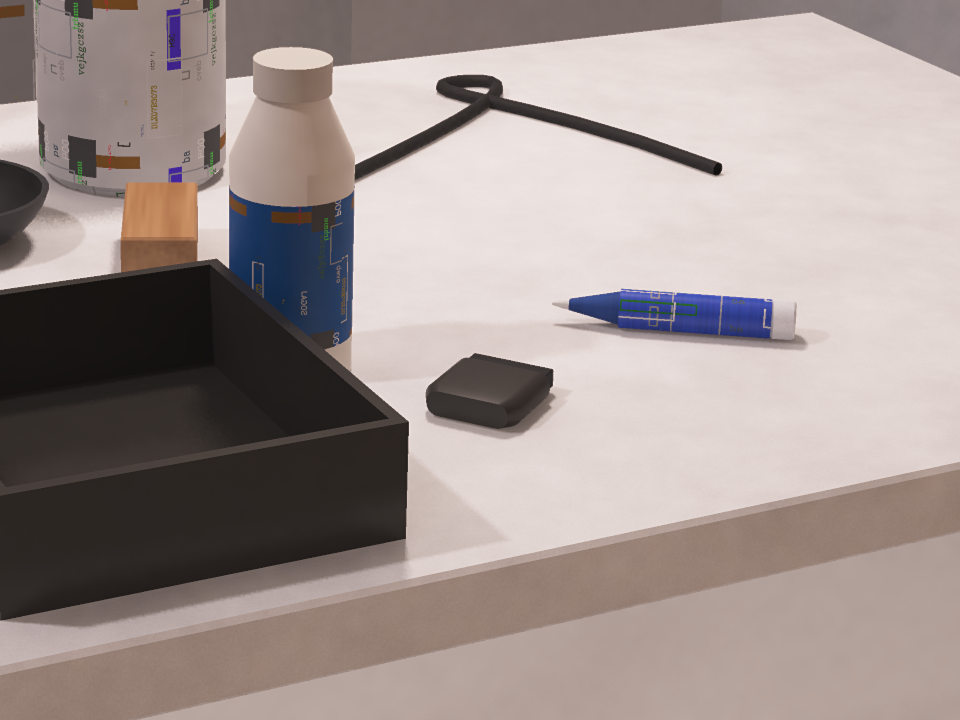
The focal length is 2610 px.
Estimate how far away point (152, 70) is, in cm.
117.9
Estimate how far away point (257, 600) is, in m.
0.849
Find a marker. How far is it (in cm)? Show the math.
Position in the image: (689, 313)
Opposite edges: (552, 303), (795, 320)
Size in the image = √((795 − 552)² + (320 − 303)²) = 244 px
True size ≈ 10.0 cm
Distance = focal length × true size ÷ size in the image = 2610 × 10.0 ÷ 244 = 107.0 cm
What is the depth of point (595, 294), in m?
1.113
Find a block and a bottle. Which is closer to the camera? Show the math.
Block: pixel (159, 225), depth ≈ 109.8 cm
Bottle: pixel (296, 198), depth ≈ 97.9 cm
Compare the depths: 97.9 < 109.8
Closer to the camera: bottle
